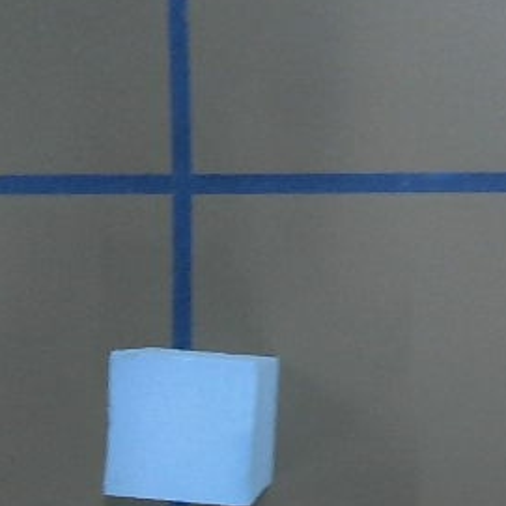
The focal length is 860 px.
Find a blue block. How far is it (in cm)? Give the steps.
Position in the image: (191, 437)
Endpoints: (187, 501), (194, 352)
Span in the image = √((194 - 187)² + (501 - 352)²) = 149 px
Actual span ≈ 6.0 cm
Depth = focal length · actual span / span in the image = 860 · 6.0 / 149 = 34.6 cm
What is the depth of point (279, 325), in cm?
43.1
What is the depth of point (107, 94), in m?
0.434
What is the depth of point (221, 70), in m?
0.431
